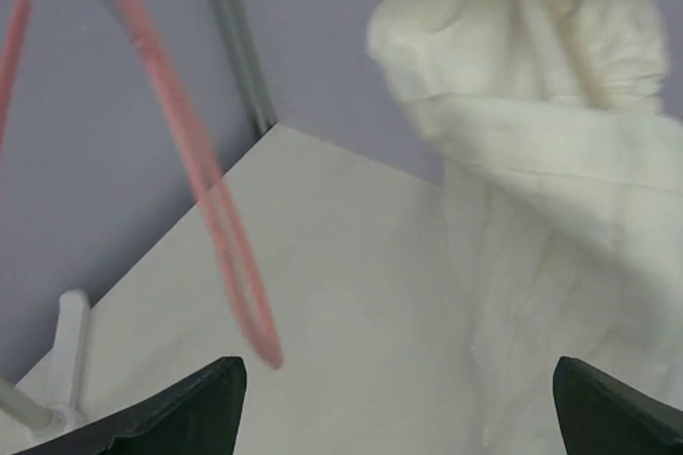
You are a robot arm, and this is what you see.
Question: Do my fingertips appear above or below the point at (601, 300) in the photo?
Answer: below

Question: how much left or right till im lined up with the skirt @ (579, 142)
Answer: right 81 mm

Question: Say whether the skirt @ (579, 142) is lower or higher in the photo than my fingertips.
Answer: higher

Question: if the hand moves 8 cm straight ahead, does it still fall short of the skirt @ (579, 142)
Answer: yes

